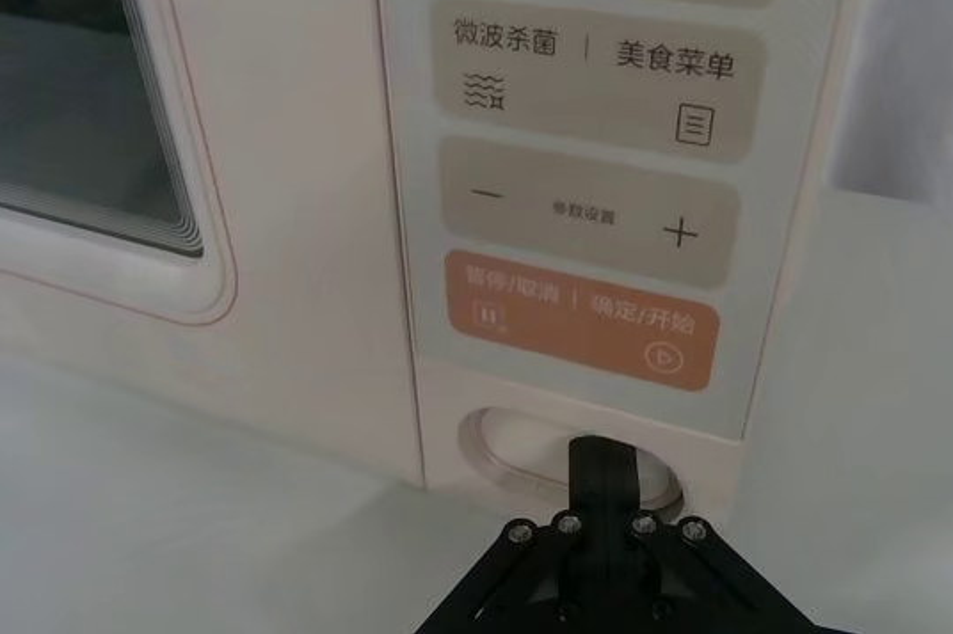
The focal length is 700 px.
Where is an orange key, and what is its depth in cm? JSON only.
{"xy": [576, 322], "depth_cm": 14.8}
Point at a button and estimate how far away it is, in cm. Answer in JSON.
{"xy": [534, 446], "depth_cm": 17.3}
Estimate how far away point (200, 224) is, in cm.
17.6
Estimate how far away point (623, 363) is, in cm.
15.0
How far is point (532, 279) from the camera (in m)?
0.146
